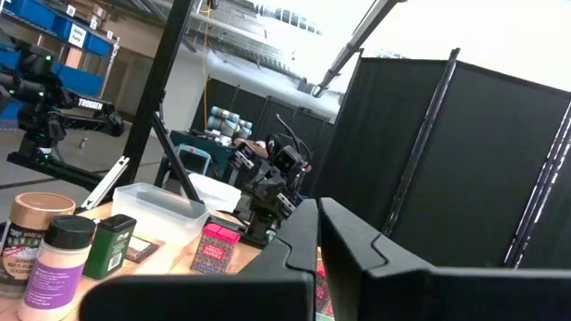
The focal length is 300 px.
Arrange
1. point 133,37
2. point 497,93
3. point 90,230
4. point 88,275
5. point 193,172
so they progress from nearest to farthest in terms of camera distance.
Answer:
1. point 90,230
2. point 88,275
3. point 497,93
4. point 193,172
5. point 133,37

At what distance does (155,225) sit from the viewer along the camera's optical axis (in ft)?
2.002

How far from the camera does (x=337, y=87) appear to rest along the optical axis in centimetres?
463.6

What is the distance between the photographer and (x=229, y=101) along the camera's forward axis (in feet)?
16.219

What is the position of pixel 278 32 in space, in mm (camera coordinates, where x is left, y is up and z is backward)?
(97, 1677, -3934)

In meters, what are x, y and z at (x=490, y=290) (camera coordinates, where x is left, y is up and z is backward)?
(-0.025, -0.016, -0.036)

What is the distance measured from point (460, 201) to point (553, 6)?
5.918ft

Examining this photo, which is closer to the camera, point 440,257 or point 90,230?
point 90,230

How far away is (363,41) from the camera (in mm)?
2757

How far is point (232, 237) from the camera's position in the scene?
1.779 ft

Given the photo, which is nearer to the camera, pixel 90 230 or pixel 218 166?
pixel 90 230

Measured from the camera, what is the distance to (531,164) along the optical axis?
129.3 cm

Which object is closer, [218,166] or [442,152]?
[442,152]

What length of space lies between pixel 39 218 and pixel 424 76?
150.3 centimetres

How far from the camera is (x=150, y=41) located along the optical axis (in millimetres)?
4735

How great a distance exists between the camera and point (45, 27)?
12.677ft

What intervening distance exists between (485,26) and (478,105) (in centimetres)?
164.5

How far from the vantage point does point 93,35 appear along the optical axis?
4.397 meters

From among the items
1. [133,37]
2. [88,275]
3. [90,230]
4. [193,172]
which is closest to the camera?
[90,230]

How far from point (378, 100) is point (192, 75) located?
423.0 centimetres

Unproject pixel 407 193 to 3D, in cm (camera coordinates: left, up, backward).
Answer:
(-56.4, -15.4, -138.0)

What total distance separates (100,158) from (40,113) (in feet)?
11.099

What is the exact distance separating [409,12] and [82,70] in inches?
174.60
